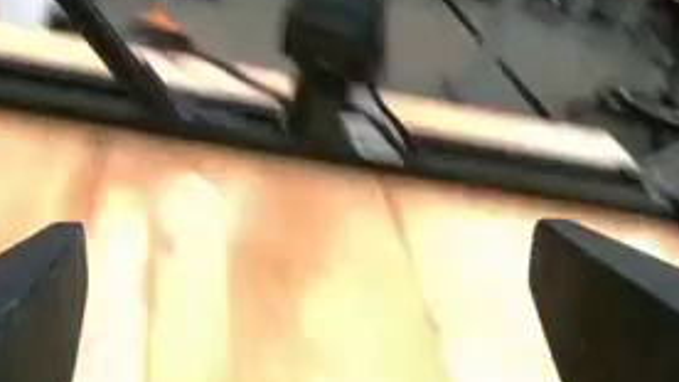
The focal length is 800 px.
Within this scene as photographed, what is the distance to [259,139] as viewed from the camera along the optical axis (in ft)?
2.209

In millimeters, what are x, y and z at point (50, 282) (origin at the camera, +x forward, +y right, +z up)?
(87, -33, -10)

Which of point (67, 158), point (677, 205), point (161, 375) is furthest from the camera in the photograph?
point (677, 205)

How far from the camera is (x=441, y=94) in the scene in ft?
10.256

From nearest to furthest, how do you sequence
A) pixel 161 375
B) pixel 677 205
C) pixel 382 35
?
1. pixel 161 375
2. pixel 382 35
3. pixel 677 205

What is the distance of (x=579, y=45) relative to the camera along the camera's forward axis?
4105 mm

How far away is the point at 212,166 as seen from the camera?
643 millimetres

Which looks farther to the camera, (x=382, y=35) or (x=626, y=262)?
(x=382, y=35)

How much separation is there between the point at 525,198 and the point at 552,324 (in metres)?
0.662

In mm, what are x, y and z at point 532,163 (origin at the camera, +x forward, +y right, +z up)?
(788, 179, 28)

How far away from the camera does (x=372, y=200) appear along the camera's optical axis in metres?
0.671

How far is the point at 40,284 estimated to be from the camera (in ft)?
0.274

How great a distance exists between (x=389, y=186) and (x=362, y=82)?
92 mm

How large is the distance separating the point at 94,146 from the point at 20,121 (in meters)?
0.066

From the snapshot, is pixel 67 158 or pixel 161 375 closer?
pixel 161 375

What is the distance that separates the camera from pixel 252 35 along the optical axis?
3.140 meters

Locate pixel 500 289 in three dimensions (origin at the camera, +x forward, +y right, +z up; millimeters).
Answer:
(614, 115, -70)

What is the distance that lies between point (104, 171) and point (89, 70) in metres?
0.139

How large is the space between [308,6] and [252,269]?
0.754ft

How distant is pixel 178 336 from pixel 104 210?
128 mm

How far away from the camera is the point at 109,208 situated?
0.554 m

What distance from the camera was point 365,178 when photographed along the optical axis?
0.701 meters

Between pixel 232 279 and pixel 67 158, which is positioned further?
pixel 67 158
